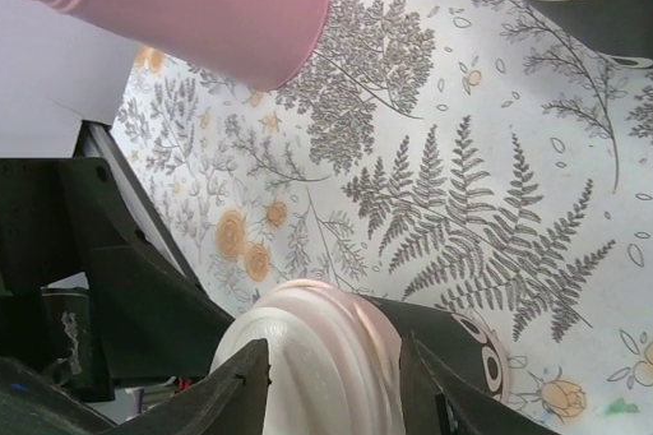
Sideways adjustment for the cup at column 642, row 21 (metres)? right 0.092 m
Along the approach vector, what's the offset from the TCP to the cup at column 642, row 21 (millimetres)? 75 mm
